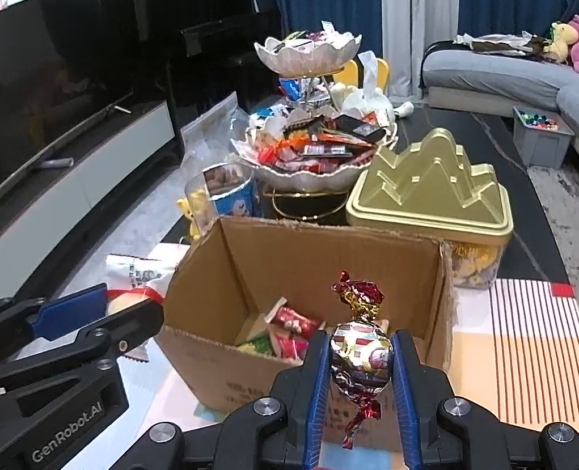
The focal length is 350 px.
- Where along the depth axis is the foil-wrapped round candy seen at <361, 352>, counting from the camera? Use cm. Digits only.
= 10.2
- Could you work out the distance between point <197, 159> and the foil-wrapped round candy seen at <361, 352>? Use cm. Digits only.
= 54.4
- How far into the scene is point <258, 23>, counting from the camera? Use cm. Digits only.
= 205.3
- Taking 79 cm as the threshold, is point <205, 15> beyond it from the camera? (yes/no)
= Yes
